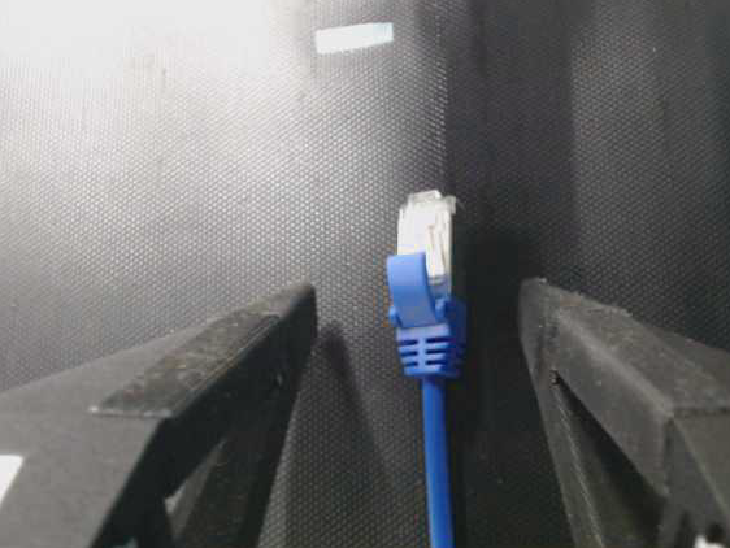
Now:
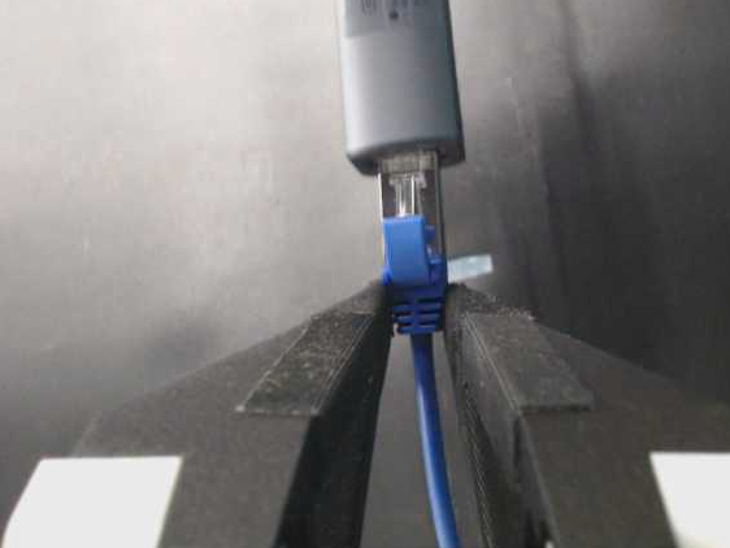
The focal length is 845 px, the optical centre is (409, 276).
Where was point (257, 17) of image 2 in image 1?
out of view
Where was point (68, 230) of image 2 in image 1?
out of view
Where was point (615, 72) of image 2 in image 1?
out of view
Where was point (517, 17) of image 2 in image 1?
out of view
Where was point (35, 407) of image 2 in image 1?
out of view
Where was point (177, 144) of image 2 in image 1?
out of view
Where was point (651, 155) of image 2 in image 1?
out of view
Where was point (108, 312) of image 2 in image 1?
out of view
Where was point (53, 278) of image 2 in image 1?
out of view
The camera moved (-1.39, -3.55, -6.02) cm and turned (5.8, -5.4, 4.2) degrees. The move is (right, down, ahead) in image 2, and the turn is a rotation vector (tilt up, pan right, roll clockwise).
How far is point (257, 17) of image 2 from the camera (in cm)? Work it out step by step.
In image 1: out of view, so can't triangulate
Depth ≈ 27.8 cm
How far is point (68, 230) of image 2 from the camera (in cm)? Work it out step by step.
In image 1: out of view, so can't triangulate
Depth ≈ 27.2 cm
